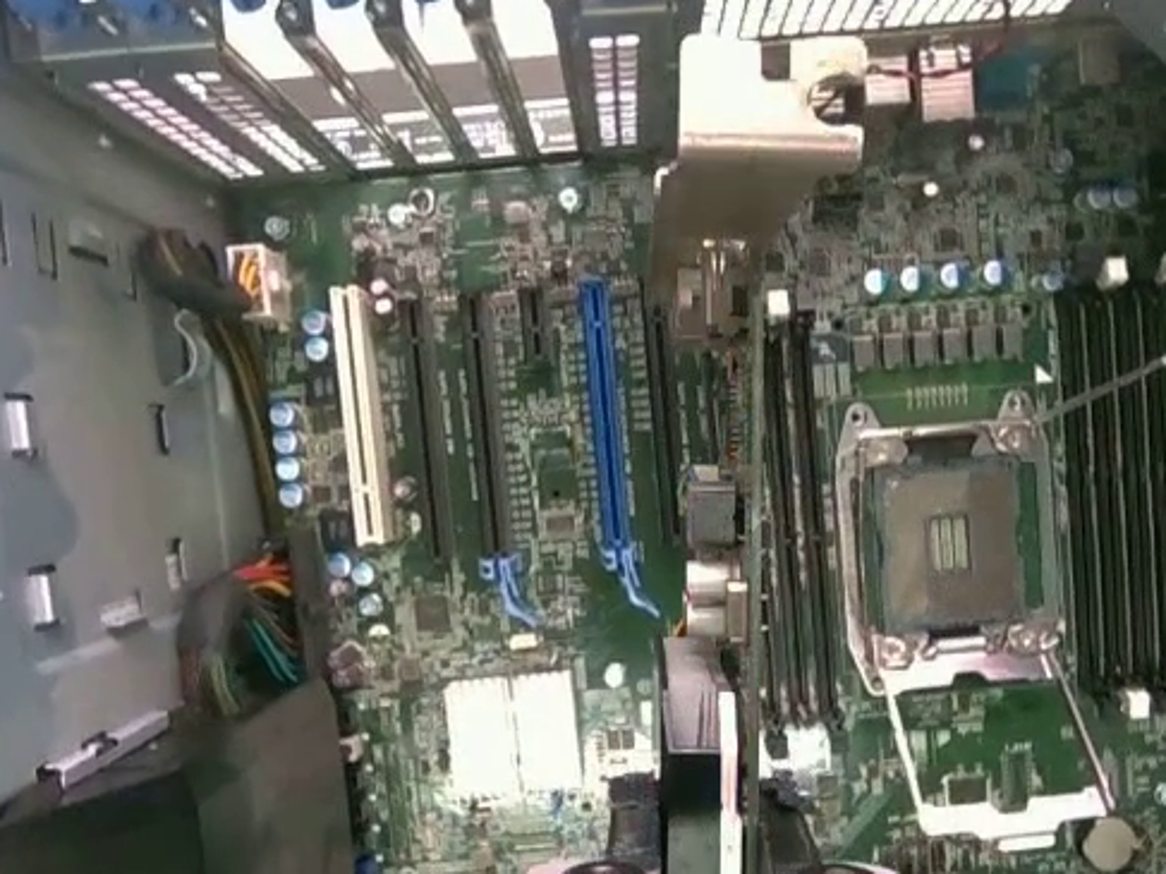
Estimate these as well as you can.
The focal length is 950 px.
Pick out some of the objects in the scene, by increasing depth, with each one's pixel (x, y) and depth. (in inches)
1. white expansion slot: [355, 355]; 12.3 in
2. black memory slot: [477, 317]; 12.4 in
3. black memory slot: [422, 403]; 12.5 in
4. black memory slot: [535, 317]; 12.5 in
5. black memory slot: [659, 362]; 12.5 in
6. blue expansion slot: [618, 556]; 12.6 in
7. black memory slot: [1124, 305]; 12.7 in
8. black memory slot: [808, 470]; 12.8 in
9. black memory slot: [1112, 408]; 13.0 in
10. black memory slot: [786, 602]; 13.0 in
11. black memory slot: [1085, 542]; 13.0 in
12. silver cpu socket: [949, 551]; 13.1 in

